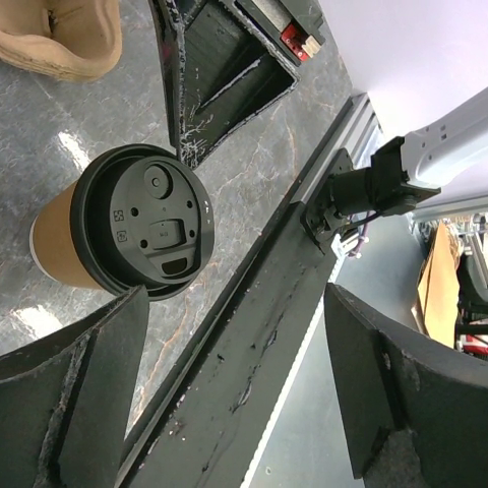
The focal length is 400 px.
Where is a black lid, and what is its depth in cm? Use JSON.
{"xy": [142, 219], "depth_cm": 20.6}
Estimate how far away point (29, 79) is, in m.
0.280
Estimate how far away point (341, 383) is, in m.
0.124
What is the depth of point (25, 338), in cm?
25.6
